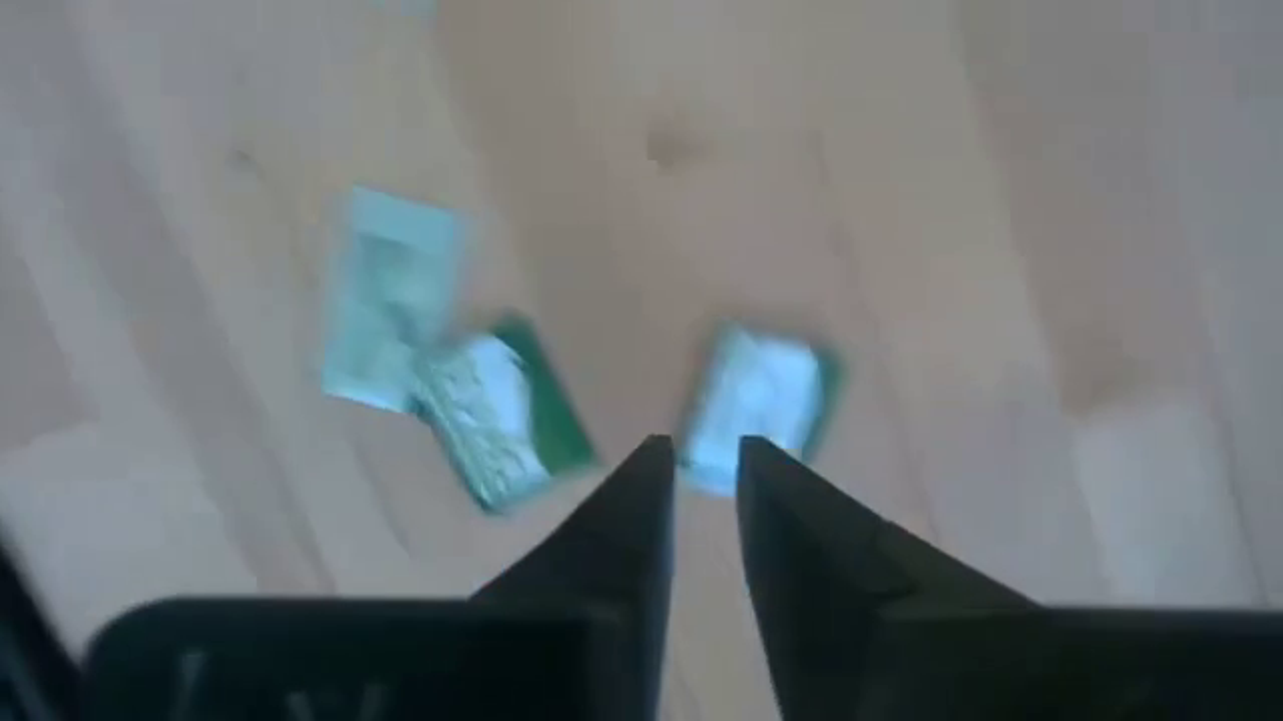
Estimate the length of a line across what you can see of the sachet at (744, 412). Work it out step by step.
Actual size ≈ 4.2 cm
Edges: (693, 395), (818, 437)
Apparent size = √((818 - 693)² + (437 - 395)²) = 132 px
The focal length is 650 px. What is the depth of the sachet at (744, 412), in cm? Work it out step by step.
Depth = focal length × actual size / apparent size = 650 × 4.2 / 132 = 20.7 cm
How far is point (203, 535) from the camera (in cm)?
21.0
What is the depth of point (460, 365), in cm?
20.0
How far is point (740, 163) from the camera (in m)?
0.191
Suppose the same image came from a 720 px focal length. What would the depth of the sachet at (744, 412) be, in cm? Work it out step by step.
Depth = focal length × actual size / apparent size = 720 × 4.2 / 132 = 22.9 cm
